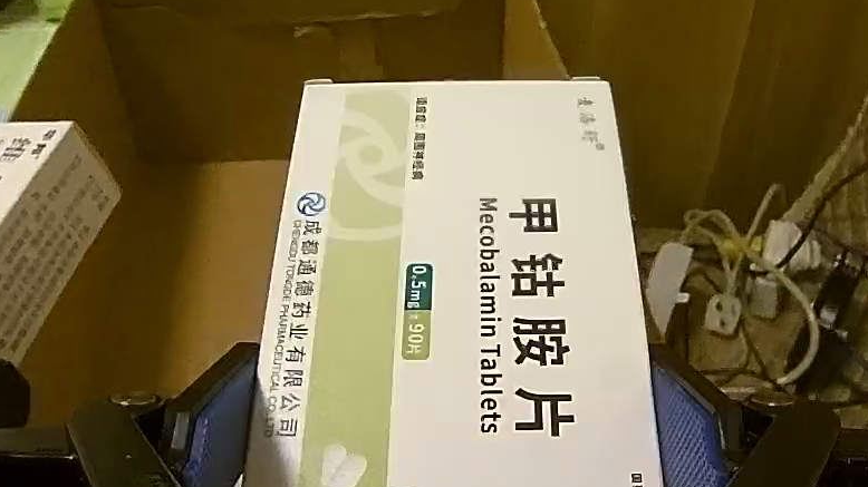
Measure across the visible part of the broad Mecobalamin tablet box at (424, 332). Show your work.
True size ≈ 6.4 cm
Opposite edges: (263, 323), (648, 346)
Size in pixels = √((648 − 263)² + (346 − 323)²) = 386 px
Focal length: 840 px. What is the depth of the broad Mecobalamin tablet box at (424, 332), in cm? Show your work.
Depth = focal length × true size / size in pixels = 840 × 6.4 / 386 = 13.9 cm
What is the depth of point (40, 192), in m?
0.174
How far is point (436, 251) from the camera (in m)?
0.147
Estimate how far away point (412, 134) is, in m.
0.165
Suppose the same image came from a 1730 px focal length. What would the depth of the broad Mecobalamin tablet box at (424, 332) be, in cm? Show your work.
Depth = focal length × true size / size in pixels = 1730 × 6.4 / 386 = 28.7 cm
